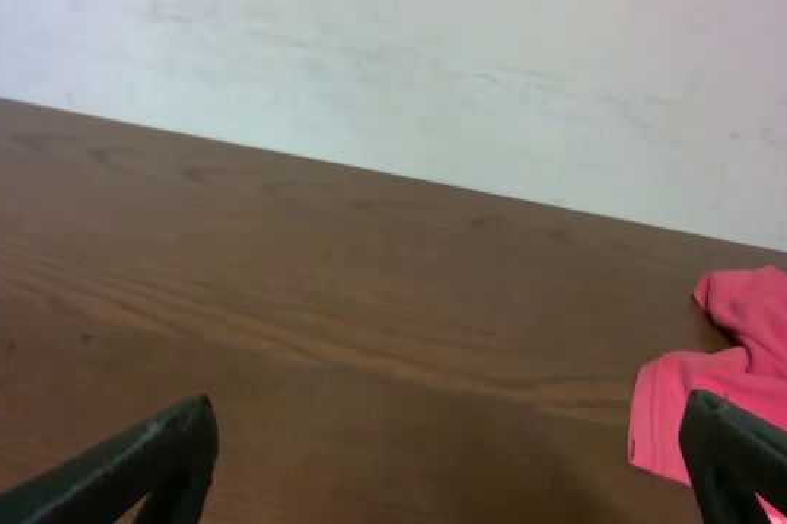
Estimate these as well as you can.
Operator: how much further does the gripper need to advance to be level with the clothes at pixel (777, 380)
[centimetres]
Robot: The along-axis distance from the fingertips to the clothes at pixel (777, 380) works out to 21.2 cm.
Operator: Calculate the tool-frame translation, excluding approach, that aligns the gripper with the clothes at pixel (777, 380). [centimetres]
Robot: Aligning the claw with the clothes at pixel (777, 380) in gripper coordinates takes 24.8 cm to the right and 15.7 cm down.
